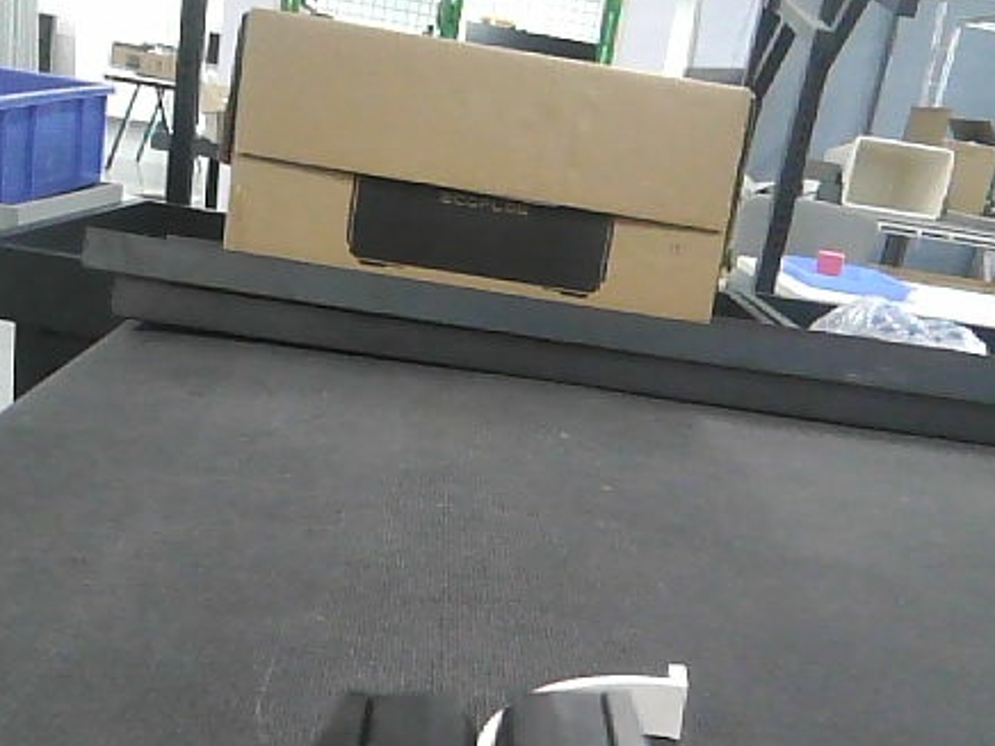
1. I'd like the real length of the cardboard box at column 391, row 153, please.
0.46 meters
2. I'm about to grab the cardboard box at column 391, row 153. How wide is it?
0.21 meters
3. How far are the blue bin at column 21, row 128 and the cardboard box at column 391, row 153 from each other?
0.86 meters
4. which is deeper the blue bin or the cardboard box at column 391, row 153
the blue bin
